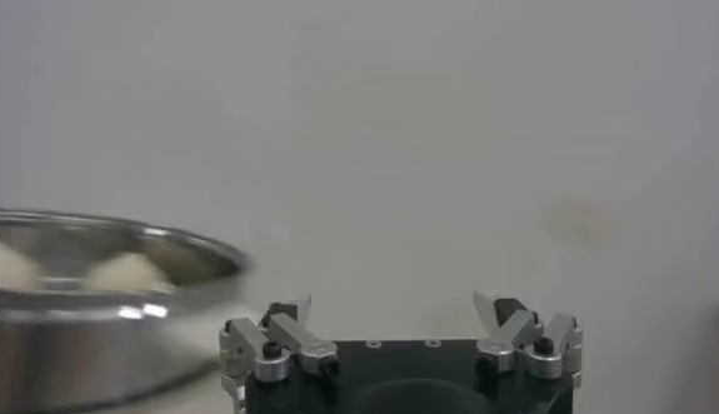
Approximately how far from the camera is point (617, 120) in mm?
584

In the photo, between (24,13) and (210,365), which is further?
(24,13)

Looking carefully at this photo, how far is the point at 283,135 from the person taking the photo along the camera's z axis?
0.693 m

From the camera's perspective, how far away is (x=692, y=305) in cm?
56.3

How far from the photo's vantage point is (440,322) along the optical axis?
2.050 feet

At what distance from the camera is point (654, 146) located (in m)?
0.573

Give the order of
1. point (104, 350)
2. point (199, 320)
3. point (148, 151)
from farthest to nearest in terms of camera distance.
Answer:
point (148, 151), point (199, 320), point (104, 350)

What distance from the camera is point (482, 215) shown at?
61.4cm

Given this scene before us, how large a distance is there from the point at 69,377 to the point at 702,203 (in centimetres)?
73.6

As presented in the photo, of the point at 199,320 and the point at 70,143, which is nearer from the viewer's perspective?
the point at 199,320

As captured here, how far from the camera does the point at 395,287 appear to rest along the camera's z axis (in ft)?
2.092

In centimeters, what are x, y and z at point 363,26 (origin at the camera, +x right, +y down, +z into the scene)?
(0.7, -29.3, 66.9)

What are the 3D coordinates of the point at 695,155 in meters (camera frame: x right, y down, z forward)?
(0.480, -0.073, 0.564)

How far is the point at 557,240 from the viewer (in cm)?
59.4

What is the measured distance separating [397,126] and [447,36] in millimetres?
160

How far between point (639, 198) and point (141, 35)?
0.863m

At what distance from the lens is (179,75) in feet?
2.399

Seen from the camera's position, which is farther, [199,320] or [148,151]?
[148,151]

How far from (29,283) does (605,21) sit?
2.567 feet

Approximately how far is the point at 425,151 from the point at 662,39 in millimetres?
376

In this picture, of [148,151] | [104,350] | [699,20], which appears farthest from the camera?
[148,151]

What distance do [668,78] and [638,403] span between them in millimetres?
472

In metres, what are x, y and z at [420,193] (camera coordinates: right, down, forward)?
(0.095, -0.021, 0.635)
